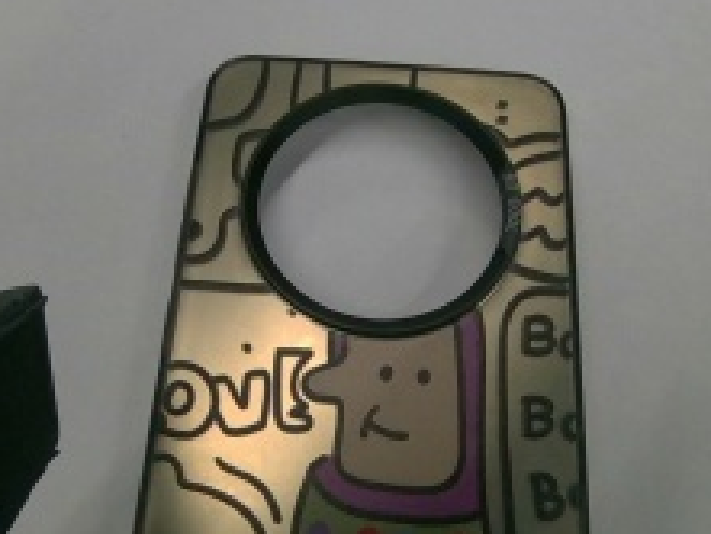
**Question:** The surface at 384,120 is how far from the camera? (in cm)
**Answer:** 16.3

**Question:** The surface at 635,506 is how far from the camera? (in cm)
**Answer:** 13.5

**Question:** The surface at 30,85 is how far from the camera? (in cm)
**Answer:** 16.2

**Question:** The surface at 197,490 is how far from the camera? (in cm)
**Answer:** 12.2

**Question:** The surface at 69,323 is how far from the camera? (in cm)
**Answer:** 14.3

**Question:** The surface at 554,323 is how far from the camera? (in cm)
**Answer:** 13.7

